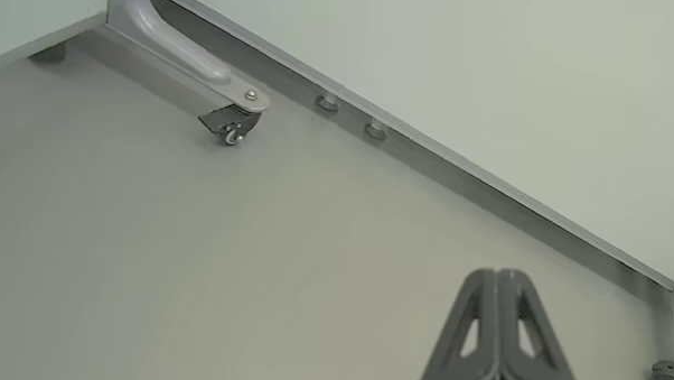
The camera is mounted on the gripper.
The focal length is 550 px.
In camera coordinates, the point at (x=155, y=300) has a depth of six hundred thirty-five millimetres.
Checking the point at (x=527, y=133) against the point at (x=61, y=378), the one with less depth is the point at (x=61, y=378).
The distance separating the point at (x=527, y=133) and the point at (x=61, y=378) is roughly six hundred sixty-seven millimetres.
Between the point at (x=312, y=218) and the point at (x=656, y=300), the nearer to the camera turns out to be the point at (x=312, y=218).
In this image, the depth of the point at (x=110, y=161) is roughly seven hundred sixty-two millimetres.
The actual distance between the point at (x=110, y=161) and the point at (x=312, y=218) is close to two hundred forty-eight millimetres.
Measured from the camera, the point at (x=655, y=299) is nine hundred forty-one millimetres away.
